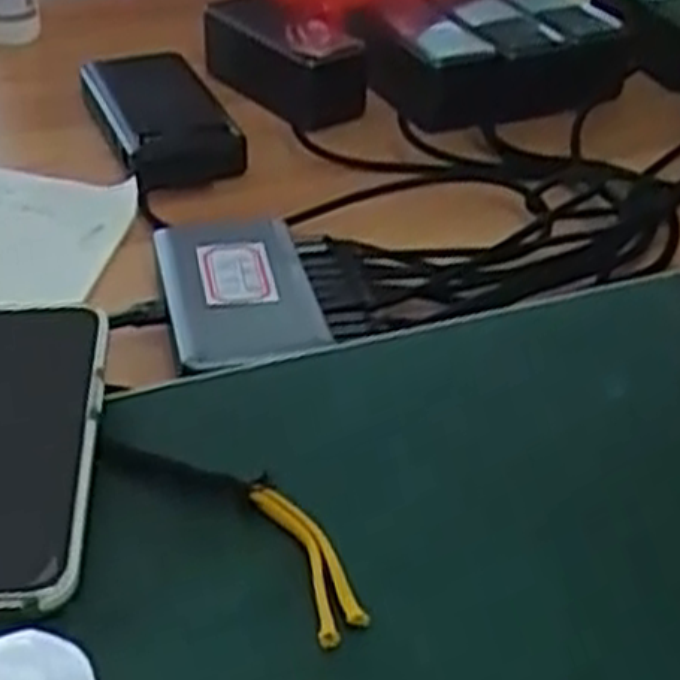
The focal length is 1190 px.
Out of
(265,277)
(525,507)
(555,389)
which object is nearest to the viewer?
(525,507)

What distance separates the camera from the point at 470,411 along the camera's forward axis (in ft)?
1.639

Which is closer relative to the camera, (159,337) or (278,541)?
(278,541)

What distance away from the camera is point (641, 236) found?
67.5cm

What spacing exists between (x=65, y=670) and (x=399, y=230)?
1.249 ft

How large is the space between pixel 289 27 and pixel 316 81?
7.7 centimetres

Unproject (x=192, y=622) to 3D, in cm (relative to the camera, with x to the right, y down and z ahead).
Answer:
(-5.0, 9.6, 40.1)

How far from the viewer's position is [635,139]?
782 mm

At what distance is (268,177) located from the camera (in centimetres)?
73.8

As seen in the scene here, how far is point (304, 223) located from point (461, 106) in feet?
0.582

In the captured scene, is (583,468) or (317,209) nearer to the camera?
(583,468)

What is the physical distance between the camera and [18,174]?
2.381ft

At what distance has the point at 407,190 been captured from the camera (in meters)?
0.699

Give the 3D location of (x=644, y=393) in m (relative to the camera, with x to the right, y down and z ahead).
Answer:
(0.132, 0.023, 0.518)

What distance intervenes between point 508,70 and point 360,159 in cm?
13.1

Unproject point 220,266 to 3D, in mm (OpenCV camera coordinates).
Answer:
(-58, -36, 585)

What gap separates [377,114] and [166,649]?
48.5cm

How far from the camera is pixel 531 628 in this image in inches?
16.11

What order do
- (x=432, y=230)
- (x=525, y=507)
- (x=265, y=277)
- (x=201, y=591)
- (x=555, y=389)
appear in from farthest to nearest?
(x=432, y=230) > (x=265, y=277) > (x=555, y=389) > (x=525, y=507) > (x=201, y=591)

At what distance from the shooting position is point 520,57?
807 mm

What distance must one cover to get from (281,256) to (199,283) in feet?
0.154

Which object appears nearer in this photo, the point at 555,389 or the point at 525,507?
the point at 525,507

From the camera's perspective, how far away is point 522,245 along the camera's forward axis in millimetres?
641
